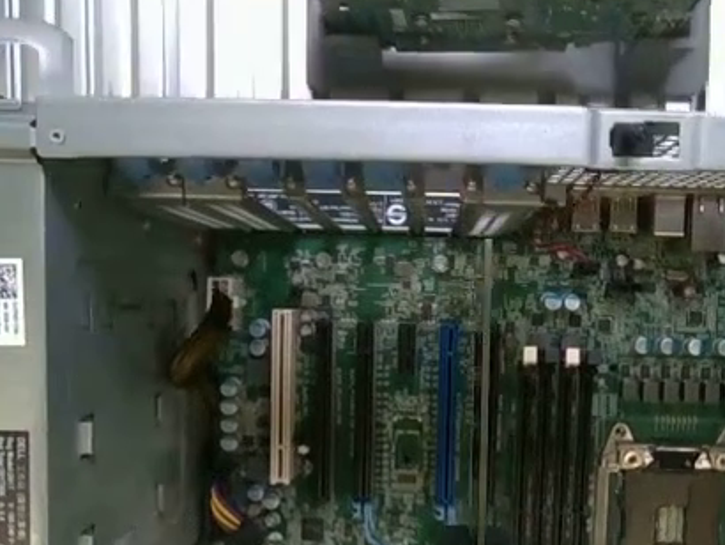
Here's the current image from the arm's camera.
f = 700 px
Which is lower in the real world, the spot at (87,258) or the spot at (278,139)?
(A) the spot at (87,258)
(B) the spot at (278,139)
A
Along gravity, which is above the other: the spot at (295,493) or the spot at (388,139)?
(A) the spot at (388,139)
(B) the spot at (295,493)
A
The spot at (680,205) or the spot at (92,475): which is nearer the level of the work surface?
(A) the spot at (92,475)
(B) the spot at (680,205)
B
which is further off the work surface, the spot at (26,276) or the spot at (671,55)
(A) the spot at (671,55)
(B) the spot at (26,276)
B
